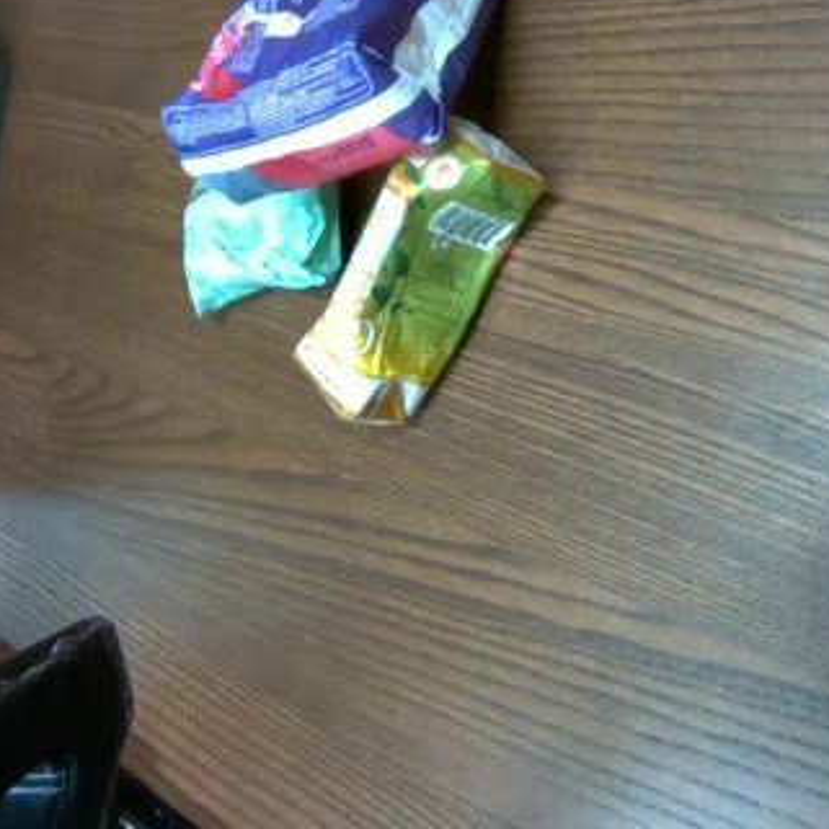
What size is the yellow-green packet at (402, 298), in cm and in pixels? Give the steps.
True span ~ 13.4 cm
Opposite edges: (339, 414), (490, 138)
Span in the image = sqrt((490 - 339)**2 + (414 - 138)**2) = 315 px
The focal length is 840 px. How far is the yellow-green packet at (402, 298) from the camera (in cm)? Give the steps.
Depth = focal length * true span / span in the image = 840 * 13.4 / 315 = 35.7 cm
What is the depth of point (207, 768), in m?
0.444
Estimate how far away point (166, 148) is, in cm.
50.5
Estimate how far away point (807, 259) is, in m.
0.323
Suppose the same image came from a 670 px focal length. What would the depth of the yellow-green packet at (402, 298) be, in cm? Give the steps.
Depth = focal length * true span / span in the image = 670 * 13.4 / 315 = 28.5 cm
